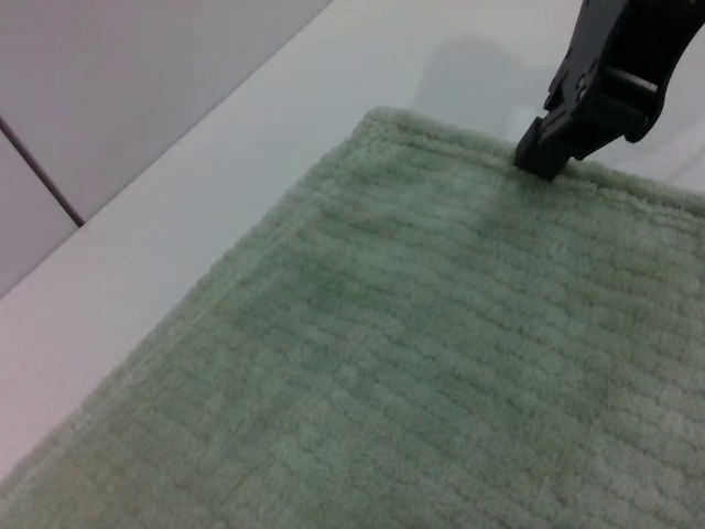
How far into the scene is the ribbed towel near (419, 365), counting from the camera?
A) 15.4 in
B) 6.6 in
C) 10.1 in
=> C) 10.1 in
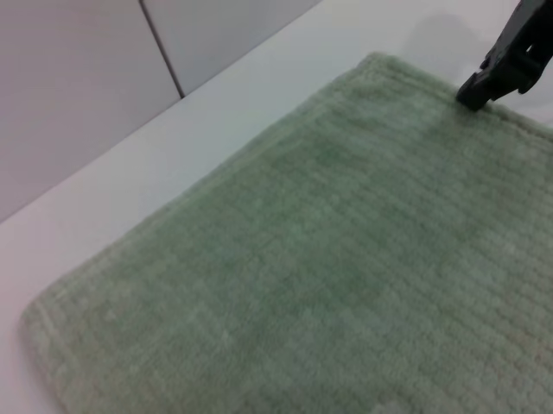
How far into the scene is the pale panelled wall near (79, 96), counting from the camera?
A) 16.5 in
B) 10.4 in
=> A) 16.5 in
